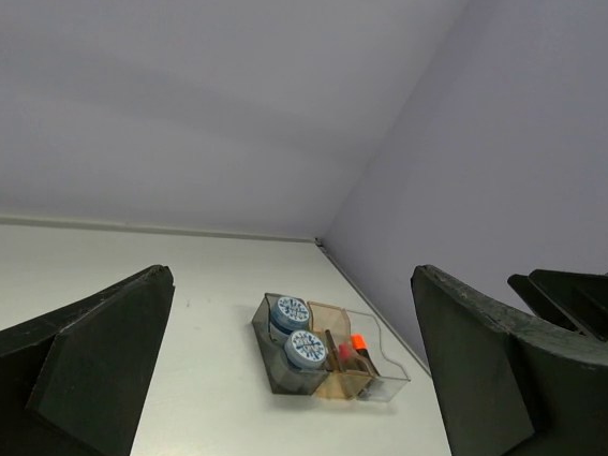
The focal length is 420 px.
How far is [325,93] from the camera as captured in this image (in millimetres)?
888

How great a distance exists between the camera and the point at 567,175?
72.6 cm

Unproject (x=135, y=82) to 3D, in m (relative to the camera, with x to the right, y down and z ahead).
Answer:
(-0.264, -0.228, 0.655)

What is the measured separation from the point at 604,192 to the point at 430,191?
31.8 centimetres

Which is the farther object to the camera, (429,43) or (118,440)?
(429,43)

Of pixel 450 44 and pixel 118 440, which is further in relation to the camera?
pixel 450 44

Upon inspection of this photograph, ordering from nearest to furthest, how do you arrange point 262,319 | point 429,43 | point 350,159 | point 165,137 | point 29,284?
point 29,284 < point 262,319 < point 165,137 < point 429,43 < point 350,159

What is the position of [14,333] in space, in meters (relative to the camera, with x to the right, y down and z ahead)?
(-0.061, 0.022, 0.088)

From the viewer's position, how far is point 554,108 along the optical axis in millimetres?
742

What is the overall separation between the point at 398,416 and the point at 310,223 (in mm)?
567

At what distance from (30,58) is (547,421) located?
681 mm

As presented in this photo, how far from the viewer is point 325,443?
597 millimetres

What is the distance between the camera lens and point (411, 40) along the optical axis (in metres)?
0.916

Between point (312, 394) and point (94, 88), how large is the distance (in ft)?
1.876

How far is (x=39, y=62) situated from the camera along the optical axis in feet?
1.846

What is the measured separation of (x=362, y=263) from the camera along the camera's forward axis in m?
1.035

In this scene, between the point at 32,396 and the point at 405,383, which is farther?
the point at 405,383

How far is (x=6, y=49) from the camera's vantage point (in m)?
0.532

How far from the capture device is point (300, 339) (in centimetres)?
63.8

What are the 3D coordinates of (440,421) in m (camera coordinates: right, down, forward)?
(0.252, 0.356, 0.768)

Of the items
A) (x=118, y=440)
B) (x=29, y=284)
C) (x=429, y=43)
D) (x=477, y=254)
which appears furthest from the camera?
(x=429, y=43)

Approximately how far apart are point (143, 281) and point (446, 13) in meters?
1.005

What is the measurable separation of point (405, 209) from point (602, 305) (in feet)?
1.996
